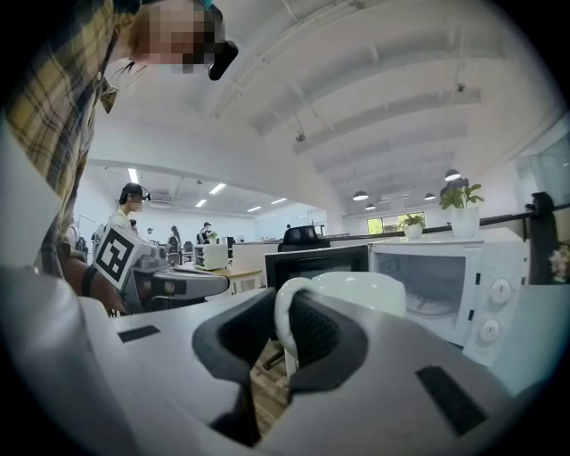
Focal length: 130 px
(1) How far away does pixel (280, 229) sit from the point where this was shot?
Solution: approx. 5.51 metres
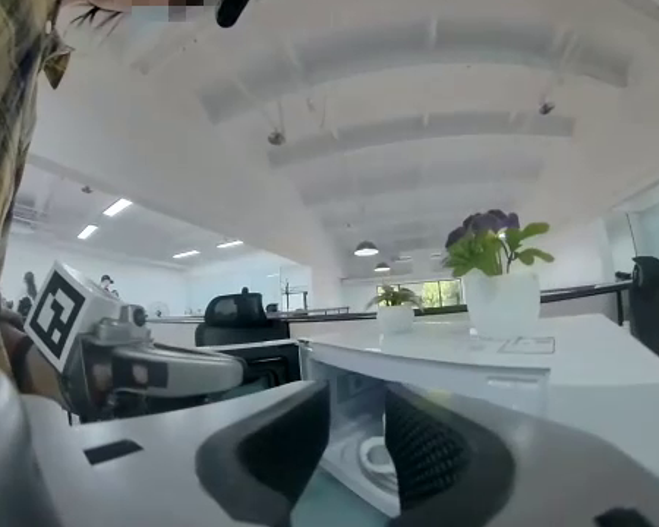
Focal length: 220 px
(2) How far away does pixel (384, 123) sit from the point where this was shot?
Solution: approx. 3.03 metres
